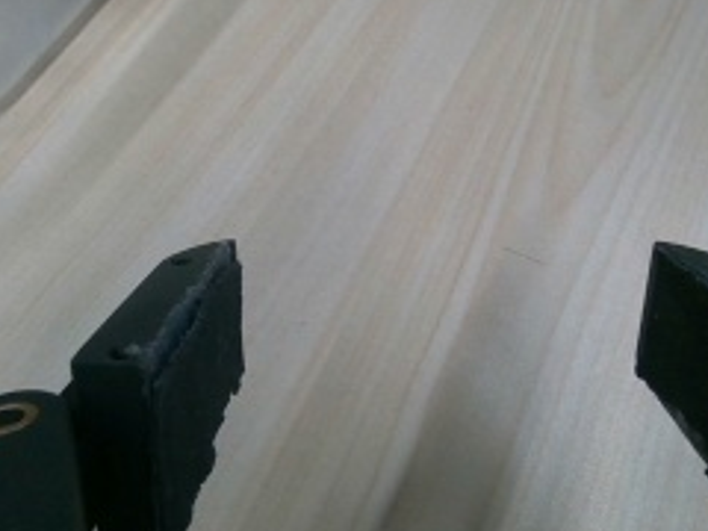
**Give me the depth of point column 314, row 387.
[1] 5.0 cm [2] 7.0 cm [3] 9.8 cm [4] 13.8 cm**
4

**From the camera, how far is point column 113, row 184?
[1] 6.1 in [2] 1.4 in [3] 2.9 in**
1

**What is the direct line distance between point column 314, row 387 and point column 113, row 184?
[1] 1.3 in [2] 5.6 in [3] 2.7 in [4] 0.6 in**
3

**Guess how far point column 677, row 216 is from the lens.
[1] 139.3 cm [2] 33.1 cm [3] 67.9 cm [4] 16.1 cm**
4

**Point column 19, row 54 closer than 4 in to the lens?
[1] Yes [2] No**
2

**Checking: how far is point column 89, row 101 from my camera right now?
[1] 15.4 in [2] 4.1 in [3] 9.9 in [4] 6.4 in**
4

